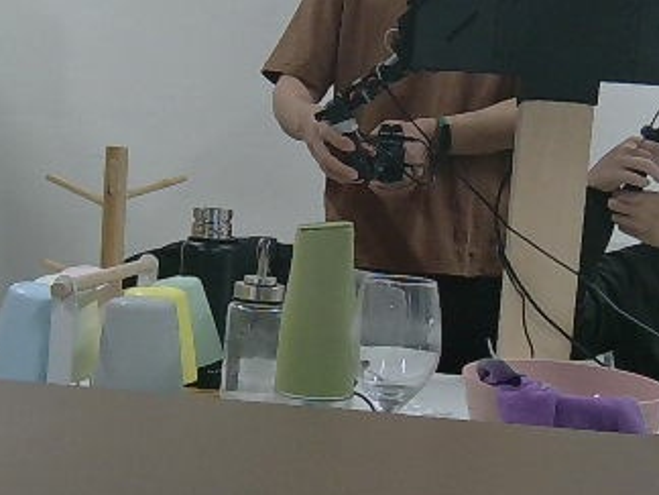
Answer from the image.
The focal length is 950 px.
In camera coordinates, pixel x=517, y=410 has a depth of 31.4 inches.
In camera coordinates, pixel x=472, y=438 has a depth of 25.1 inches.
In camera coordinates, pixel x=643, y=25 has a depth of 48.5 inches.
